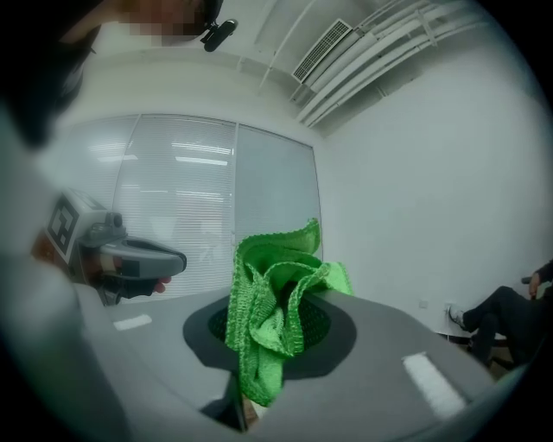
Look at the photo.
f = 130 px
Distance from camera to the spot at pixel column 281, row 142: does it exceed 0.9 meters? yes
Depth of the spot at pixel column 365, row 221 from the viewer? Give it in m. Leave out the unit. 1.240
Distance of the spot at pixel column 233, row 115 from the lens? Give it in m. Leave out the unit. 1.199
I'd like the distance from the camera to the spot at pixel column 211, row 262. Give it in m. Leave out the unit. 0.979
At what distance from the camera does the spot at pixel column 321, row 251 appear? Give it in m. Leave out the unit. 1.560
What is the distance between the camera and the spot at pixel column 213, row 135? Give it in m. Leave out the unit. 1.080
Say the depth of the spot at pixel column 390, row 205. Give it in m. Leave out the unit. 1.023
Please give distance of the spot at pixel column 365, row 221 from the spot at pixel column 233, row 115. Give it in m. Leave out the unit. 1.870
